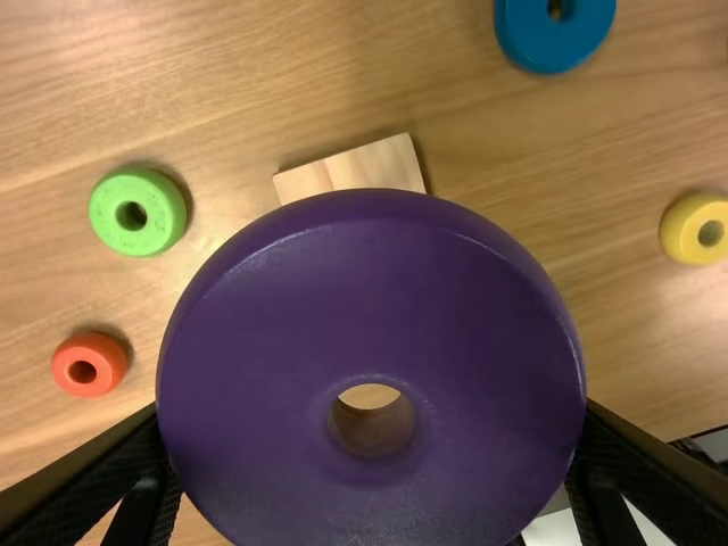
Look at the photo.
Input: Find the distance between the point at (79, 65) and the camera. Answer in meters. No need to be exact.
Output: 0.24 meters
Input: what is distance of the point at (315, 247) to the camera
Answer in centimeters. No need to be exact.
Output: 7 centimeters
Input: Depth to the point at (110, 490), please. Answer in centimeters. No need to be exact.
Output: 7 centimeters
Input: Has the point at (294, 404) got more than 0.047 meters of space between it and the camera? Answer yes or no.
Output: Yes
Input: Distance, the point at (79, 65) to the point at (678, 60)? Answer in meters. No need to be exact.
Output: 0.35 meters
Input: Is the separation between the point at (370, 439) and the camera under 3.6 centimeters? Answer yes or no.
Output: No
